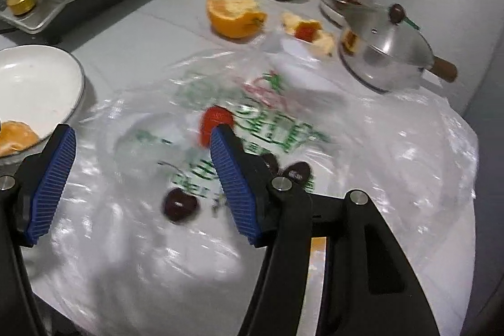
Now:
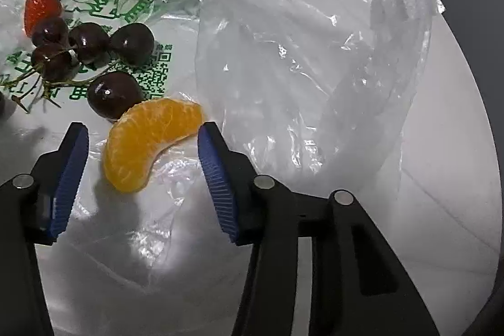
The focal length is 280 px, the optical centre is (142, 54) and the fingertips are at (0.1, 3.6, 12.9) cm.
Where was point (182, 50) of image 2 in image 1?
[320, 182]
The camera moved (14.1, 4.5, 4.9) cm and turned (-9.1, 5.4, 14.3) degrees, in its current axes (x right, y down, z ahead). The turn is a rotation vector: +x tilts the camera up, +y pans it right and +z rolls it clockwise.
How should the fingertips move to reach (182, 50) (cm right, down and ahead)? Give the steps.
Match in image 1: (320, 182)
Lens distortion: too large to triangulate
Depth by eye ≈ 18.4 cm
Right of the camera = (x - centre x) × depth / focal length = (182 - 142) × 18.4 / 280 = 2.6 cm
Down from the camera = (y - centre y) × depth / focal length = (50 - 54) × 18.4 / 280 = -0.3 cm
Offset = (right, down, depth) - fingertips = (2.6, -0.3, 18.4) - (0.1, 3.6, 12.9) = (2.5, -3.9, 5.5) cm
Between the fingers? no
